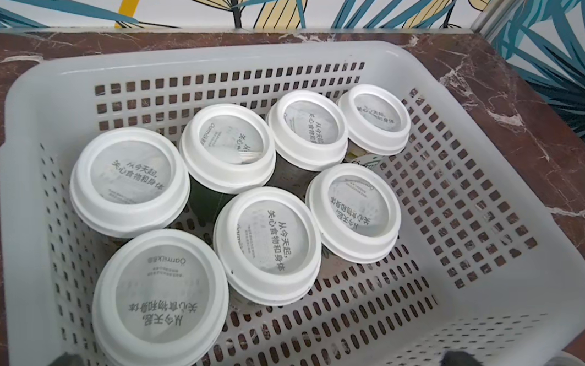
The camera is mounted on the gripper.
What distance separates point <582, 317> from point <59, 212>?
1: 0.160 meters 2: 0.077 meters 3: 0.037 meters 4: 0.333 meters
4: 0.333 meters
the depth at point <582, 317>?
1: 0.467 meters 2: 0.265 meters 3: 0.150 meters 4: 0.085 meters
2: 0.265 meters
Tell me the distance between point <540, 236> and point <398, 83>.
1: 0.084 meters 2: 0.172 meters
2: 0.172 meters
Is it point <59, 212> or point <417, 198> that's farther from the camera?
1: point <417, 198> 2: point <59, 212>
1: point <417, 198>
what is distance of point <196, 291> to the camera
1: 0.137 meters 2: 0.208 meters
2: 0.208 meters
